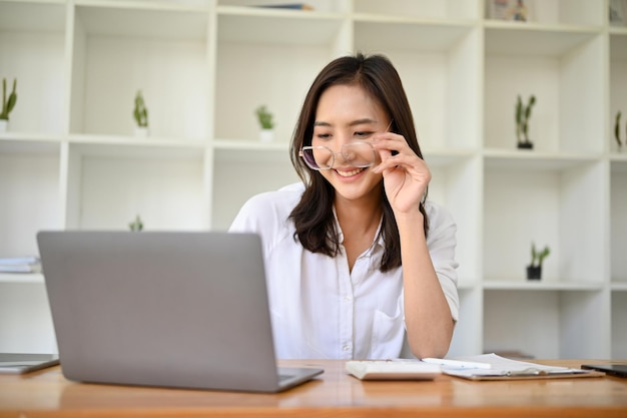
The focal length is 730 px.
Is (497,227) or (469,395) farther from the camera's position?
(497,227)

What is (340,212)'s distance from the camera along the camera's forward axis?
1.98 metres

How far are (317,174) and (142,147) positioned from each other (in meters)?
1.13

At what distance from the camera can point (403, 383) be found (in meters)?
1.07

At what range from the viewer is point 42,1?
2756 mm

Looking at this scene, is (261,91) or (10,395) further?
(261,91)

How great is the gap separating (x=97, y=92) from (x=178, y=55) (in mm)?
385

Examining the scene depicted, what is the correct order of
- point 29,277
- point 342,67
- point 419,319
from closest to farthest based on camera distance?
point 419,319 < point 342,67 < point 29,277

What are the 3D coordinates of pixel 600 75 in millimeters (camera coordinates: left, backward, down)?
(-1186, -3033, -551)

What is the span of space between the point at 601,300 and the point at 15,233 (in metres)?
2.45

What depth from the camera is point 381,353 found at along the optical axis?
5.94 feet

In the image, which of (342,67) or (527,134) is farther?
(527,134)

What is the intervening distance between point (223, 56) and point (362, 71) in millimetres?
1427

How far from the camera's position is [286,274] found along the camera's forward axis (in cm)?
183

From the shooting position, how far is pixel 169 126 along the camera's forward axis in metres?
3.19

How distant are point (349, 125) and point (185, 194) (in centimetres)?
150

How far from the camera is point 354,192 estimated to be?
184cm

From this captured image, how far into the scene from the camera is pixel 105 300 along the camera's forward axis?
3.27 ft

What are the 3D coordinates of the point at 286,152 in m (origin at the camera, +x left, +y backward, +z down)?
(0.10, -2.87, -0.22)

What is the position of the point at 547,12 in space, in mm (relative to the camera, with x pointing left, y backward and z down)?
(-1091, -3424, -916)

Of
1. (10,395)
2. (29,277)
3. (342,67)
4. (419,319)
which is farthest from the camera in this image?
(29,277)

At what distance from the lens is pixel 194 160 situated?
319 cm

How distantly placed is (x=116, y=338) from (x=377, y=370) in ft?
1.23
